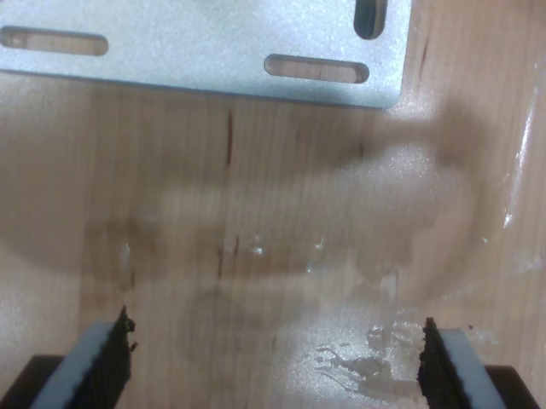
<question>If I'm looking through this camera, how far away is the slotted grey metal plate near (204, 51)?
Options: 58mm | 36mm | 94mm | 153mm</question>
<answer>153mm</answer>
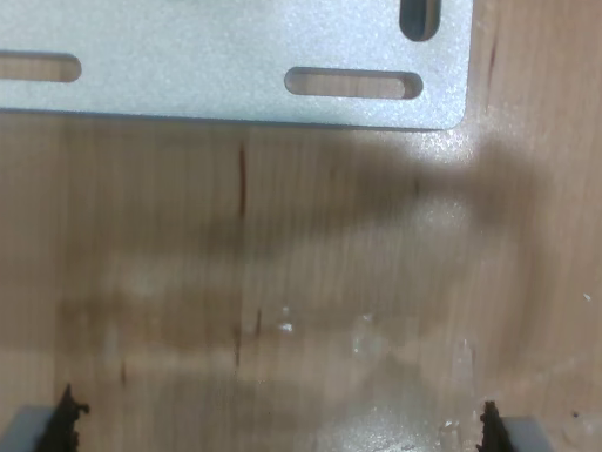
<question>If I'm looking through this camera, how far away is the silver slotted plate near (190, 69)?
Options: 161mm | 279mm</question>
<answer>161mm</answer>
